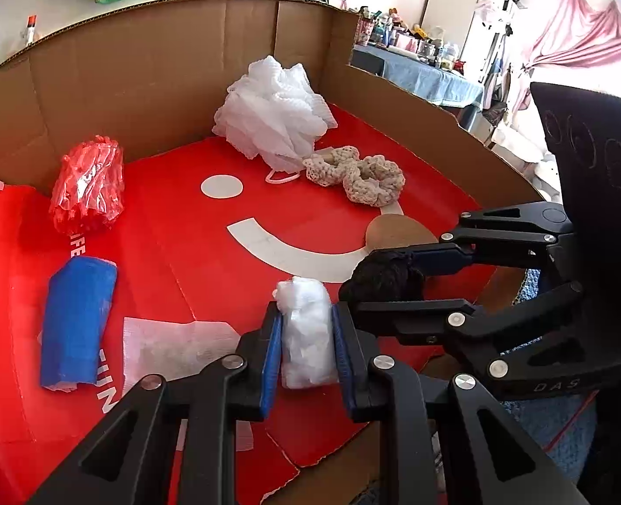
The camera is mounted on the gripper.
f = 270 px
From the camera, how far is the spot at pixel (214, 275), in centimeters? 13.9 centimeters
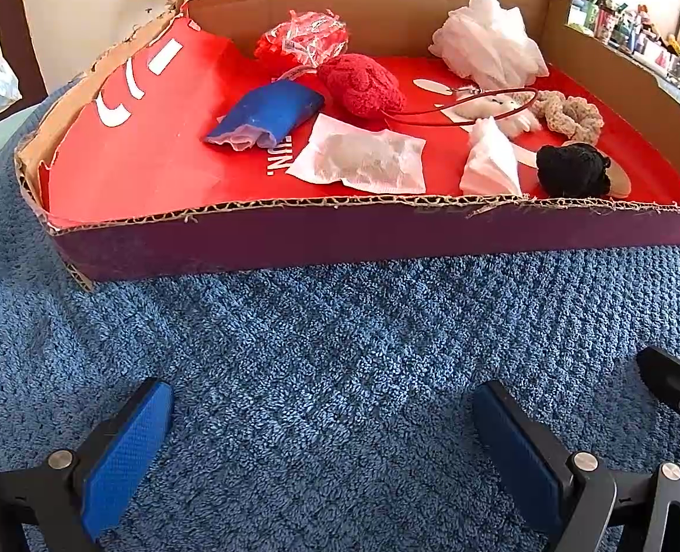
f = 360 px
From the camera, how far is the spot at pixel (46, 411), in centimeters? 8.6 centimeters
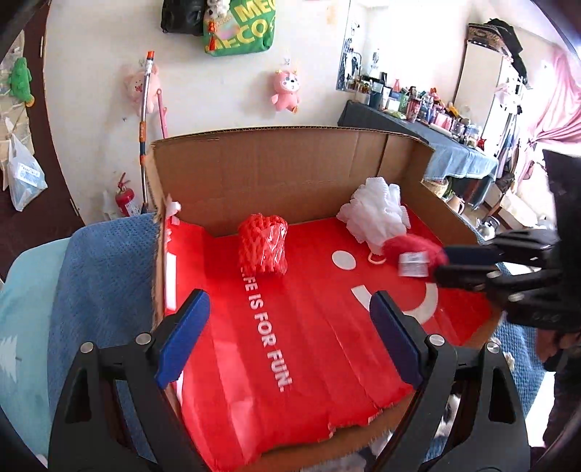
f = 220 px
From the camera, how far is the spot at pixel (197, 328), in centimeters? 9.2 centimeters
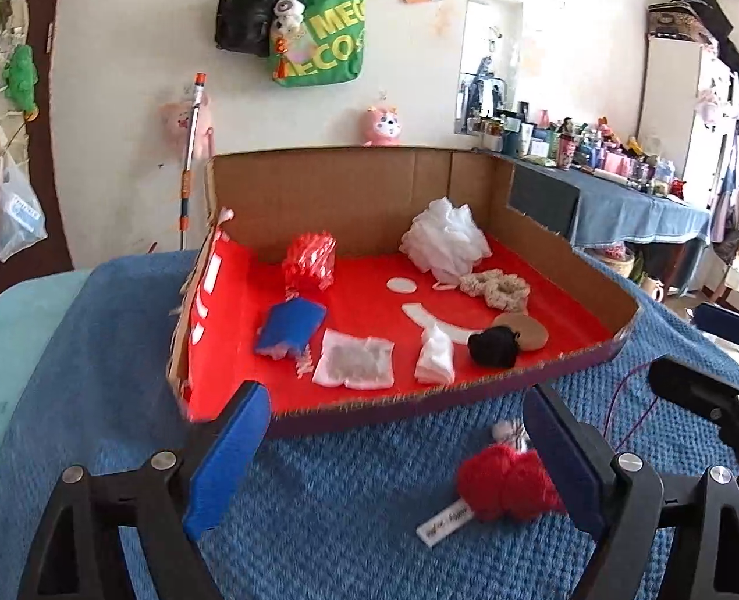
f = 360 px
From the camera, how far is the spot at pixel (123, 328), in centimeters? 29.7 centimeters
